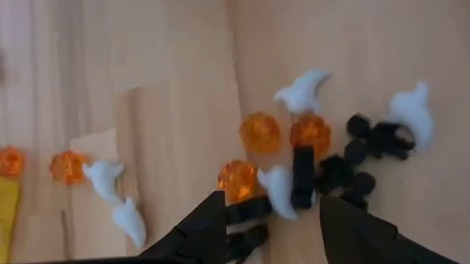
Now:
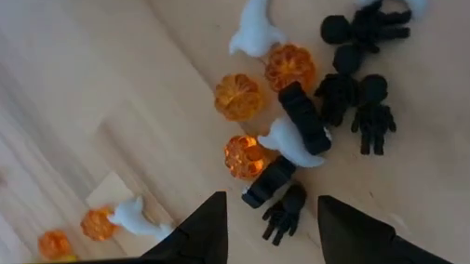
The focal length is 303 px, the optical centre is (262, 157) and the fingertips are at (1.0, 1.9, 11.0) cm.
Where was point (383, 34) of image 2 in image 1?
[389, 149]
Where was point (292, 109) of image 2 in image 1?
[297, 164]
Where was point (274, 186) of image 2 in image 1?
[248, 215]
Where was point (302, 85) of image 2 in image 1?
[314, 151]
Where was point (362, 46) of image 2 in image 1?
[372, 148]
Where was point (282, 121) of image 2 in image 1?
[284, 168]
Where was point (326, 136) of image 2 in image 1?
[311, 198]
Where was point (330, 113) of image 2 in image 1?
[323, 183]
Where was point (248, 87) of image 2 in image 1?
[272, 130]
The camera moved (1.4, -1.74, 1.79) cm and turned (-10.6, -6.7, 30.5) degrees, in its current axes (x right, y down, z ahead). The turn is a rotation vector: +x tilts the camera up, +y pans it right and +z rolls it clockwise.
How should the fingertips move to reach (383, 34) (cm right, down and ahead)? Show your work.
In image 1: (389, 149)
Lens distortion: small
Without the rotation = (389, 149) rotated by (10.6, 6.7, -30.5) degrees = (398, 12)
Disparity in y = 12 - 34 = -22 px
Pixels from centre = 12 - 157 = -145 px
Depth = (focal length * move down - pixels from centre * move ahead) / disparity = (303 * (-1.74) - (-145) * 1.79) / (-22) = (-527.22 - (-259.55)) / (-22) = -267.67 / (-22) = 12.2 cm
Right of the camera = (x - centre x) * depth / focal length = (383 - 262) * 12.2 / 303 = 4.9 cm
Down from the camera = (y - centre y) * depth / focal length = (34 - 157) * 12.2 / 303 = -5.0 cm
Offset = (right, down, depth) - fingertips = (4.9, -5.0, 12.2) - (1.0, 1.9, 11.0) = (3.9, -6.9, 1.2) cm
Between the fingers? no
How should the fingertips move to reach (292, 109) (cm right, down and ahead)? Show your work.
In image 1: (297, 164)
Lens distortion: small
Without the rotation = (297, 164) rotated by (10.6, 6.7, -30.5) degrees = (317, 81)
Disparity in y = 81 - 109 = -28 px
Pixels from centre = 81 - 157 = -76 px
Depth = (focal length * move down - pixels from centre * move ahead) / disparity = (303 * (-1.74) - (-76) * 1.79) / (-28) = (-527.22 - (-136.04)) / (-28) = -391.18 / (-28) = 14.0 cm
Right of the camera = (x - centre x) * depth / focal length = (292 - 262) * 14.0 / 303 = 1.4 cm
Down from the camera = (y - centre y) * depth / focal length = (109 - 157) * 14.0 / 303 = -2.2 cm
Offset = (right, down, depth) - fingertips = (1.4, -2.2, 14.0) - (1.0, 1.9, 11.0) = (0.4, -4.1, 3.0) cm
Between the fingers? no
